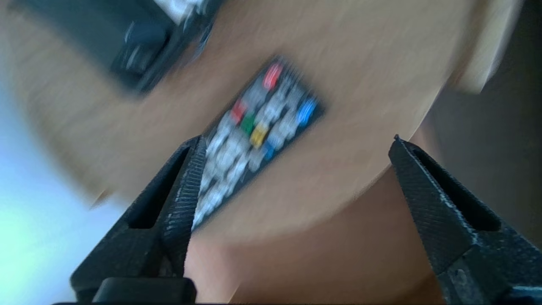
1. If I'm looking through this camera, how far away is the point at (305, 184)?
It's about 21.2 centimetres away.
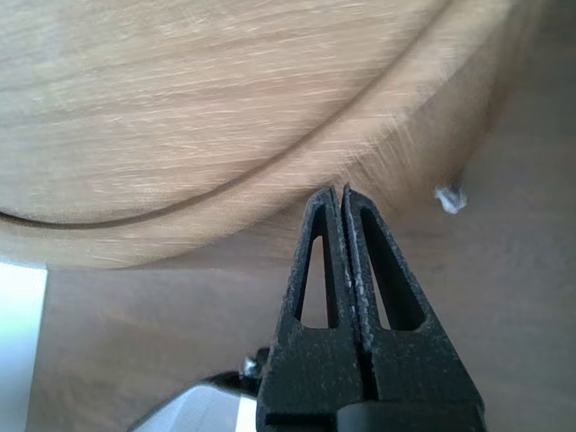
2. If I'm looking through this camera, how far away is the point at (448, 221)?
It's about 65.9 centimetres away.
